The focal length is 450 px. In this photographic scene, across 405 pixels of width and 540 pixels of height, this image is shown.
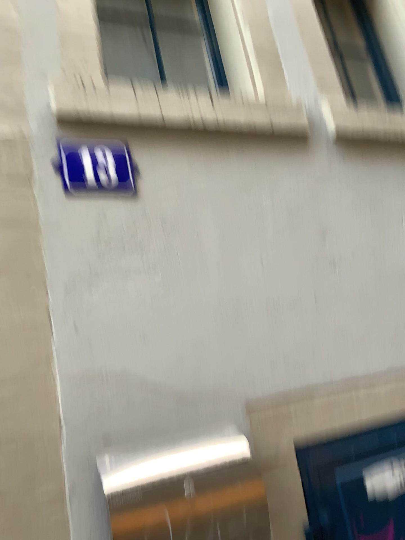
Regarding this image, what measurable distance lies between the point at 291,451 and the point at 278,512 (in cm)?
16

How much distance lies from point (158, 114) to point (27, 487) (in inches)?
42.1

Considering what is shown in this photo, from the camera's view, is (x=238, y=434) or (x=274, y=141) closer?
(x=238, y=434)

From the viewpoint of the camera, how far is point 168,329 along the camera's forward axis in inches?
48.5

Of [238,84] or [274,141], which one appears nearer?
[274,141]

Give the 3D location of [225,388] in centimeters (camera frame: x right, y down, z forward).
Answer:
(6, 33, 124)

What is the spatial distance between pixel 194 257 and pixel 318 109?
2.71 feet

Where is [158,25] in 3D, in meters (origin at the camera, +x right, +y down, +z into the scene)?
(-0.18, -0.98, 1.83)

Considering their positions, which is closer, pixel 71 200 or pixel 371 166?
pixel 71 200

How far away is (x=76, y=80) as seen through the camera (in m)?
1.36

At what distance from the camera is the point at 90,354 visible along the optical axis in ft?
3.72

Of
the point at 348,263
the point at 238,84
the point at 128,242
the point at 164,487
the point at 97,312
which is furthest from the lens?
the point at 238,84

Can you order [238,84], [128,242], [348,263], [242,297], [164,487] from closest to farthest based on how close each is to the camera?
1. [164,487]
2. [128,242]
3. [242,297]
4. [348,263]
5. [238,84]

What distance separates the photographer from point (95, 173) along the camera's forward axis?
1280 millimetres

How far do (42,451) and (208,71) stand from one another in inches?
60.5

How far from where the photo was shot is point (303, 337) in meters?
1.39

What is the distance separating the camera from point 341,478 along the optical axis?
1291 millimetres

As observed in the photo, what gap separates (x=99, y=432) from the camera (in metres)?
1.09

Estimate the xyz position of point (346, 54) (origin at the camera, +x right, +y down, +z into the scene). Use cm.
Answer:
(71, -106, 224)

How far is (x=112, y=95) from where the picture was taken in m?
1.38

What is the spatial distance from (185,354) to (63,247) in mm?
434

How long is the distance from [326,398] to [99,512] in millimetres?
708

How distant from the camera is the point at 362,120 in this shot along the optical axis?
174 centimetres
